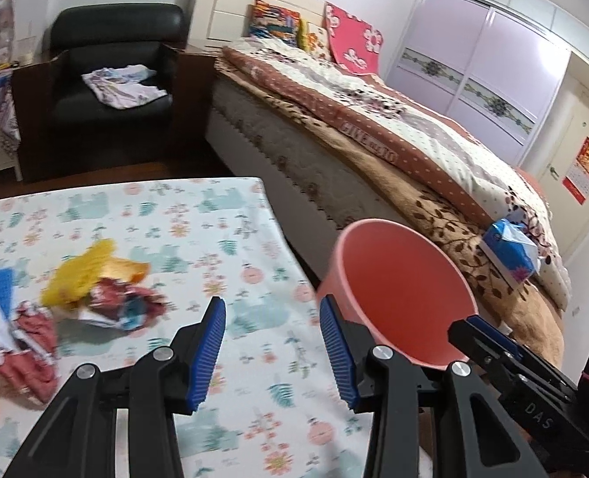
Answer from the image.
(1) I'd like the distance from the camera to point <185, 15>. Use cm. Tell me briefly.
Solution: Somewhere near 109.3 cm.
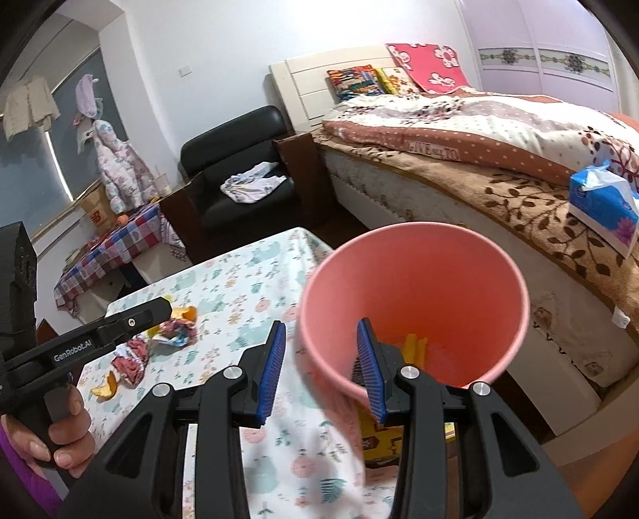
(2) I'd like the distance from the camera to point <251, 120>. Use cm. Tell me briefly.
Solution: Somewhere near 147.6 cm.
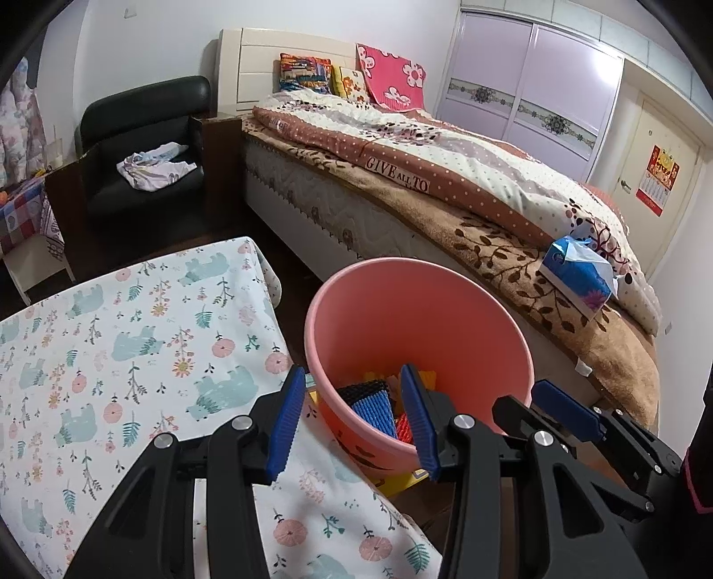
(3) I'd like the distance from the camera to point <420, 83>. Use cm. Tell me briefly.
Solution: Somewhere near 184.7 cm.
